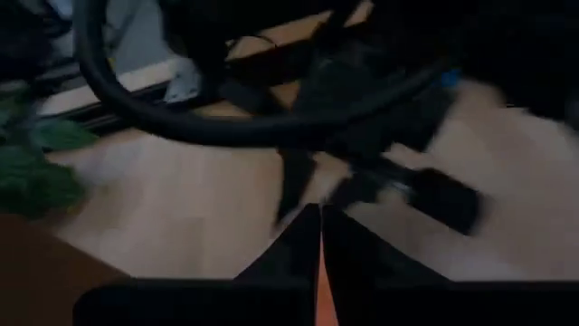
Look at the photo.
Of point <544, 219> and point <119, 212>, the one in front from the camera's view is point <544, 219>.
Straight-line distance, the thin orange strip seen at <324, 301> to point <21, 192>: 36.6 centimeters.
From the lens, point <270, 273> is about 5.9 centimeters away.
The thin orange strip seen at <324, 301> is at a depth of 23.9 centimeters.
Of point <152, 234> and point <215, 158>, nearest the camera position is point <152, 234>.
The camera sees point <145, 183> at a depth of 36.8 centimeters.
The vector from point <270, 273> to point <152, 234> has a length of 30.2 centimeters.
